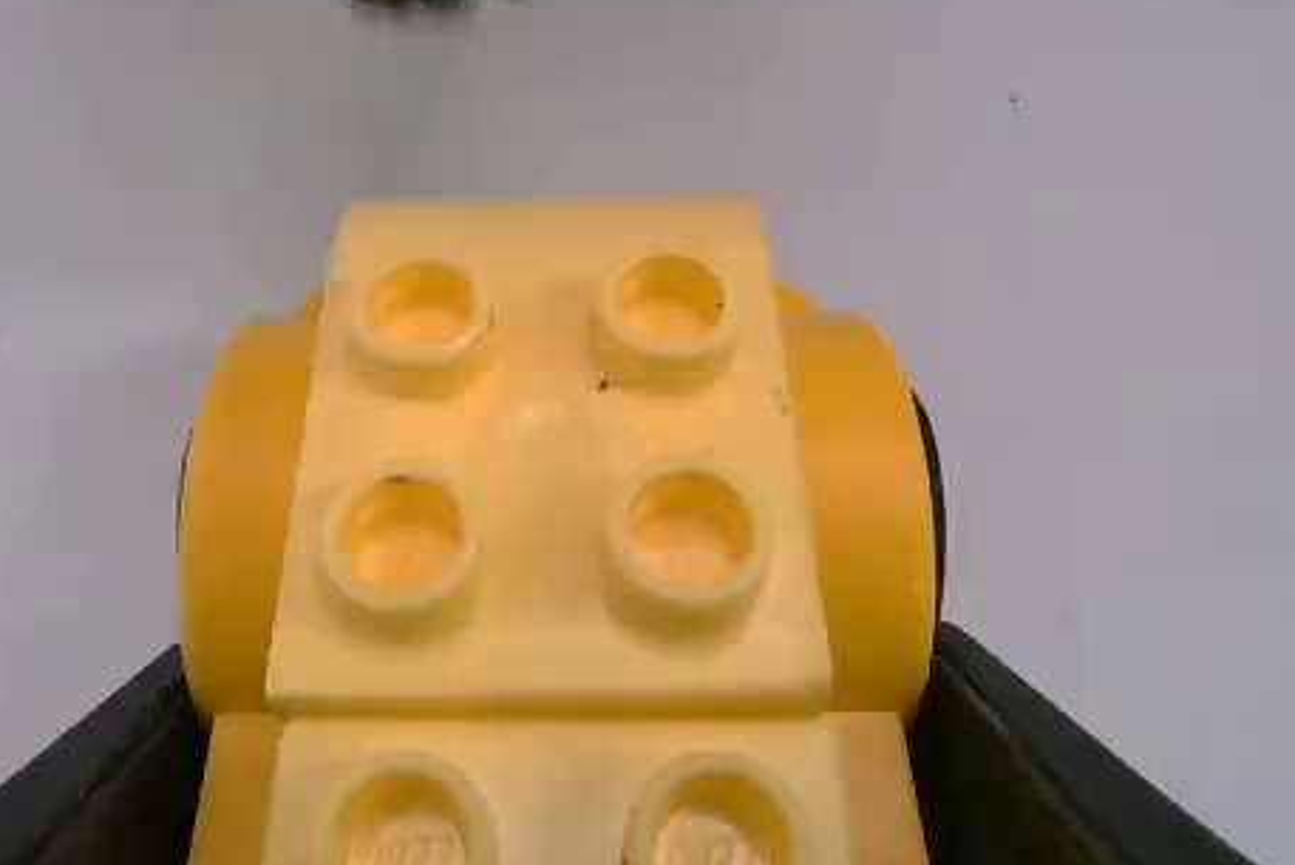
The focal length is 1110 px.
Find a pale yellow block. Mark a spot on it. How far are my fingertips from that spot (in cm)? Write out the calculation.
Where the fingertips would meet: pixel (562, 693), depth ≈ 9.5 cm
Pale yellow block: pixel (511, 392), depth ≈ 7.8 cm
Ahead = object depth - fingertip depth = 7.8 - 9.5 = -1.7 cm
Right of the fingertips ≈ -0.4 cm
Down from the fingertips ≈ -2.7 cm
Straight-line distance = √(ahead² + right² + down²) = √((-1.7)² + (-0.4)² + (-2.7)²) = 3.2 cm
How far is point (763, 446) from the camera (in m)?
0.076
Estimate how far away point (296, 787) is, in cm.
6.4
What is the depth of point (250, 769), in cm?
7.5
